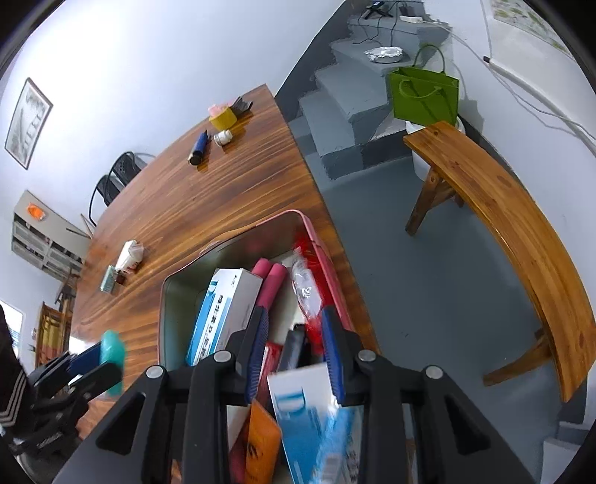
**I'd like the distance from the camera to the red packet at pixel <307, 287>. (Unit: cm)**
17.1

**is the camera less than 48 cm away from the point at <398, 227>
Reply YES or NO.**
NO

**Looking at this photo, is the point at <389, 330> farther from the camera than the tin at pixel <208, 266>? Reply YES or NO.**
YES

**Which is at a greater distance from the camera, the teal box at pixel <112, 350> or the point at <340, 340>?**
teal box at pixel <112, 350>

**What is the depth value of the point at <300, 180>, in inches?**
11.5

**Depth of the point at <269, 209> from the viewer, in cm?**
29.0

